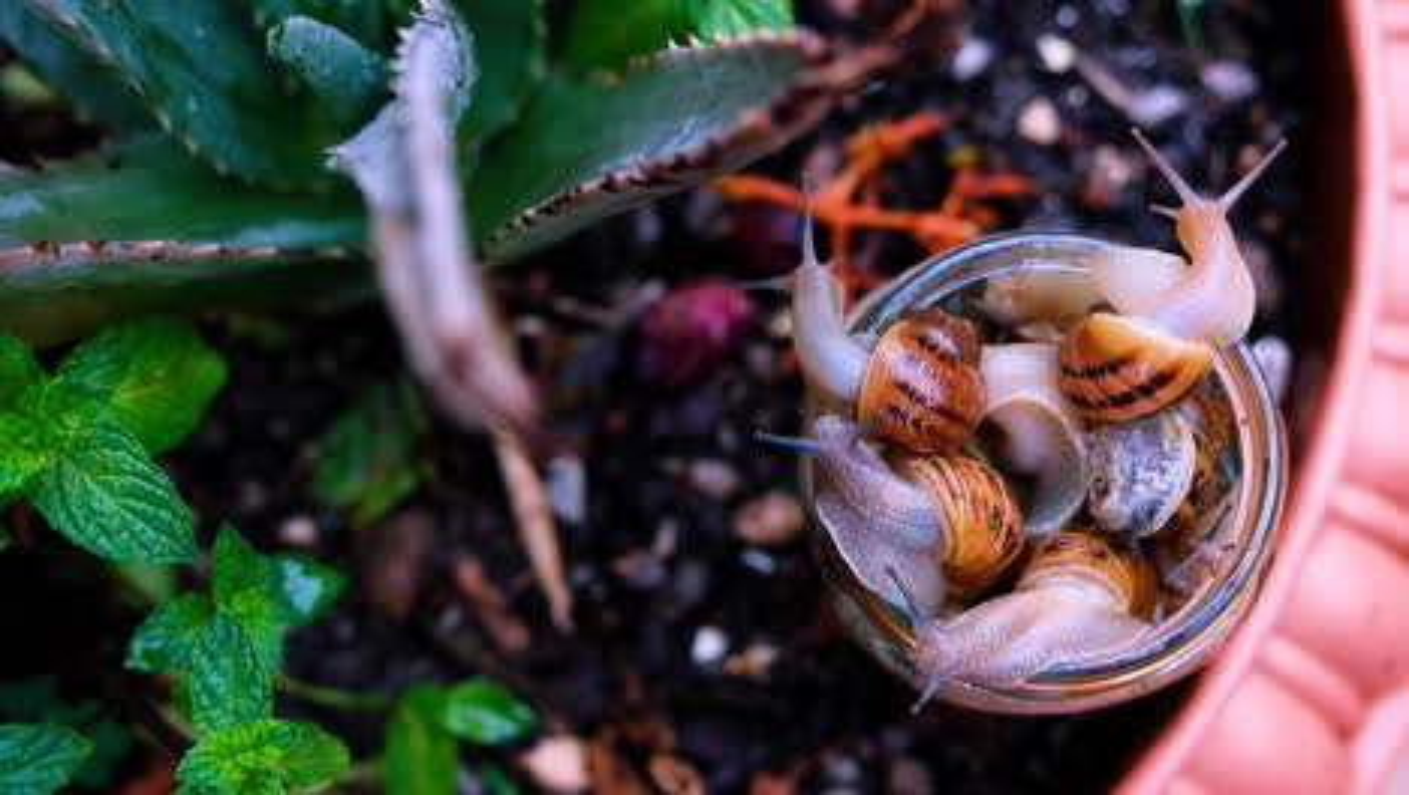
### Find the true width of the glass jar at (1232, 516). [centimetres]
about 8.1 cm

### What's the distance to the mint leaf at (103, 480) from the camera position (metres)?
about 0.329 m

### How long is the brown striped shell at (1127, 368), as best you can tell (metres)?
about 0.025 m

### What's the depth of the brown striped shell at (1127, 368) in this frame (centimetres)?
about 31.7 cm

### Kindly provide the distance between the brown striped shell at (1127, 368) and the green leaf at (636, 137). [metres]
about 0.089 m

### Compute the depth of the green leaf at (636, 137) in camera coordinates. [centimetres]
about 32.9 cm

